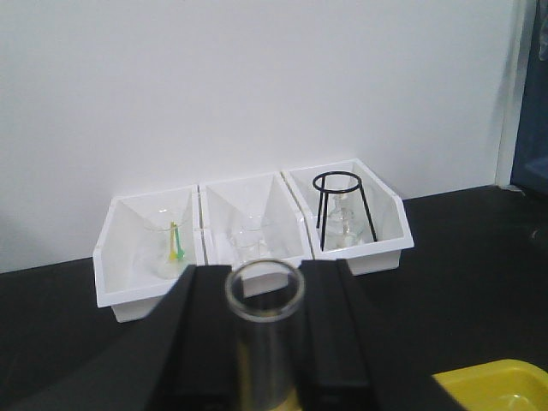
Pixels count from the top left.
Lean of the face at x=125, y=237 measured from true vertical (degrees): 12
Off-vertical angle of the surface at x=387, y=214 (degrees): 8
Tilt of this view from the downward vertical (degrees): 62
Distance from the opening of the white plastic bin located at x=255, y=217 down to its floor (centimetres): 10
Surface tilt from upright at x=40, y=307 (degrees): 90
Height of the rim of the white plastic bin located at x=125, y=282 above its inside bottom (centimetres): 10
